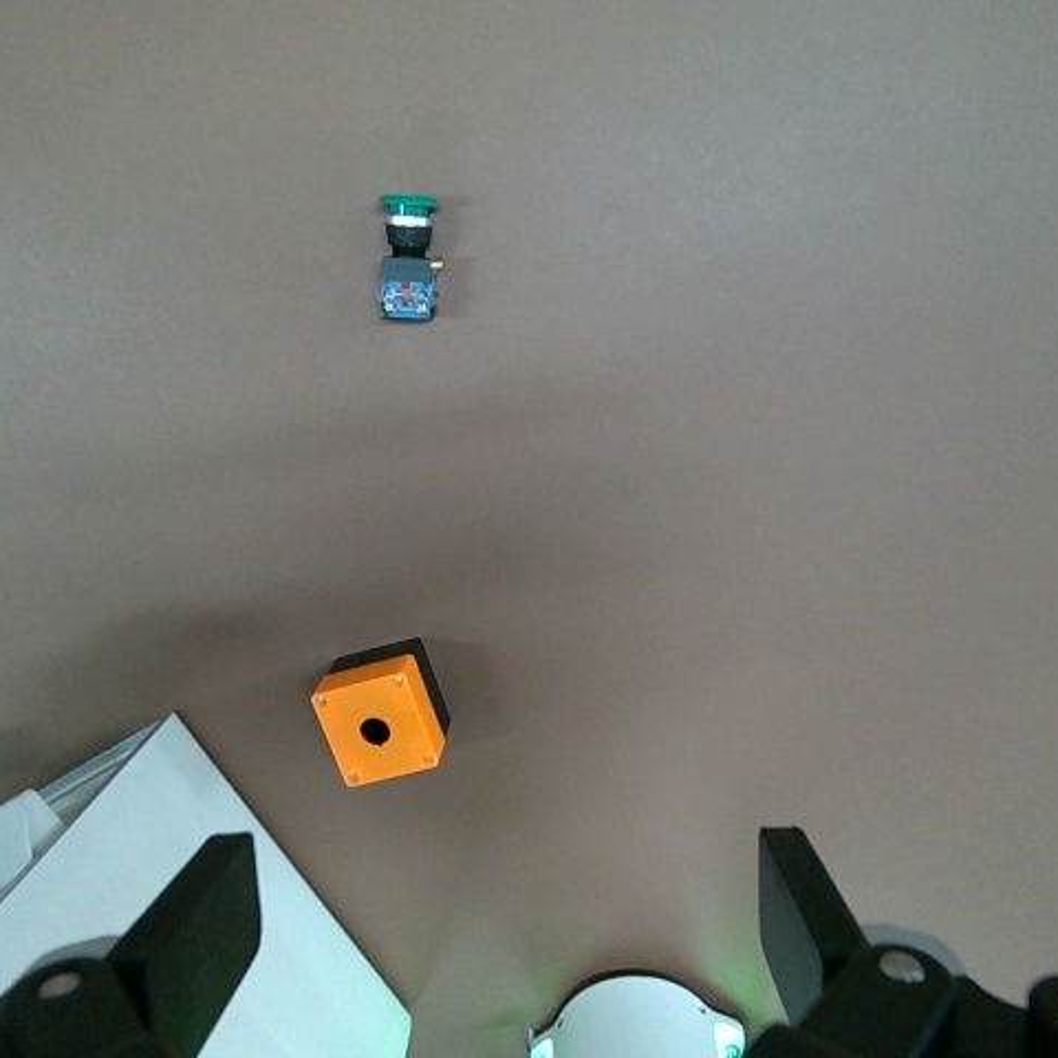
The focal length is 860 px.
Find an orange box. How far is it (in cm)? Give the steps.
Position in the image: (380, 710)
Endpoints: (362, 653), (402, 774)
Size in pixels = √((402 - 362)² + (774 - 653)²) = 127 px
Real size ≈ 9.6 cm
Distance from the camera = focal length · real size / size in pixels = 860 · 9.6 / 127 = 65.0 cm
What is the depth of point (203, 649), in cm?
66.9
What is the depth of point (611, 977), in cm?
75.0
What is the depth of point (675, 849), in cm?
71.0
